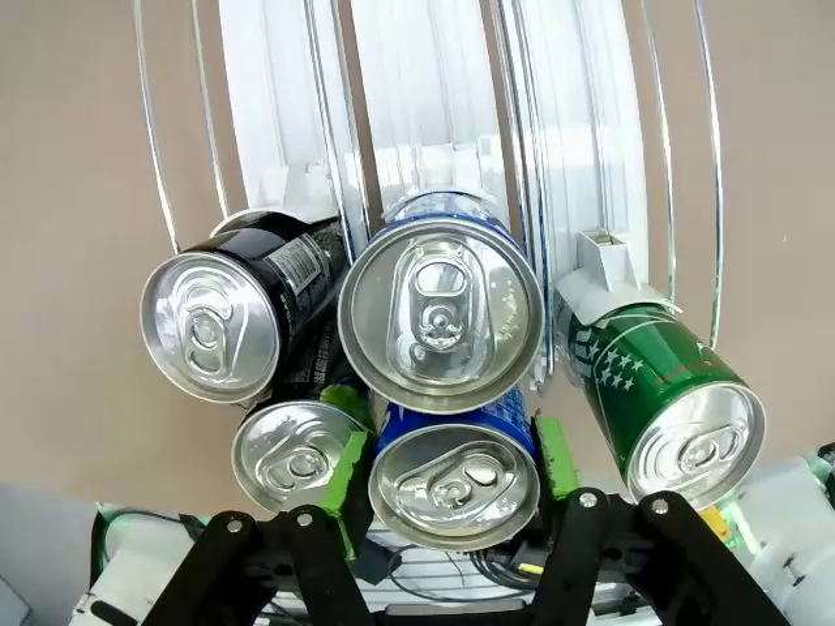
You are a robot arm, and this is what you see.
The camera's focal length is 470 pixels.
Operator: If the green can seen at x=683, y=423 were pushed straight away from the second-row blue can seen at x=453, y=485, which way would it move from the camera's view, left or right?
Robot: right
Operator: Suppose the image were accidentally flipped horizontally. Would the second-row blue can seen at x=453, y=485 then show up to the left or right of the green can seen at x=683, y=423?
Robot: right
